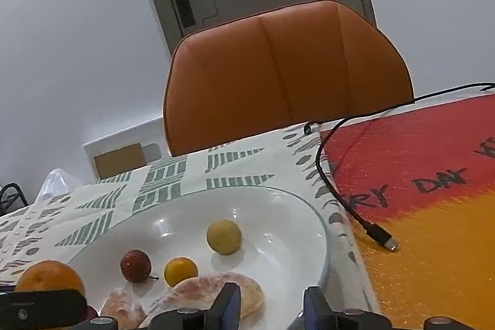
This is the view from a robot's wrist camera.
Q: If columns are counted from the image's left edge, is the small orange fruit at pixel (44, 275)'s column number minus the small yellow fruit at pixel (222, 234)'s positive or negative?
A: Negative.
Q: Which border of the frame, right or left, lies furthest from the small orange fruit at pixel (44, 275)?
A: Right.
